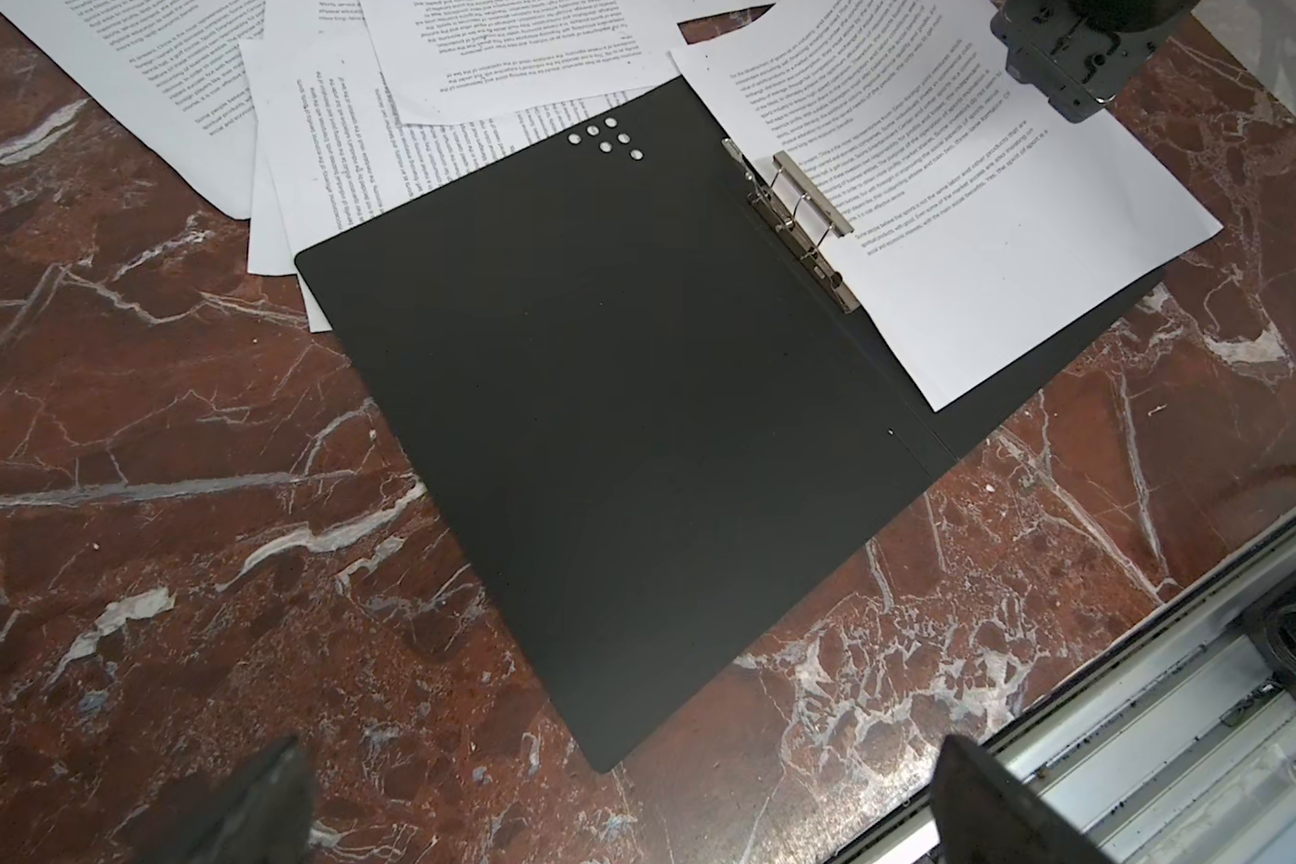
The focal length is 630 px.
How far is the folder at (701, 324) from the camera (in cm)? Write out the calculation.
True span ~ 30.4 cm
Edges: (539, 141), (880, 528)
Apparent span = sqrt((880 - 539)**2 + (528 - 141)**2) = 516 px
Distance = focal length * true span / apparent span = 630 * 30.4 / 516 = 37.1 cm
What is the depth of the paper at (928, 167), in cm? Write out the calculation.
True span ~ 30.4 cm
Edges: (771, 10), (1078, 317)
Apparent span = sqrt((1078 - 771)**2 + (317 - 10)**2) = 434 px
Distance = focal length * true span / apparent span = 630 * 30.4 / 434 = 44.1 cm
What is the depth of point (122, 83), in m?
0.389
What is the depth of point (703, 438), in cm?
34.9
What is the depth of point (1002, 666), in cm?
32.5
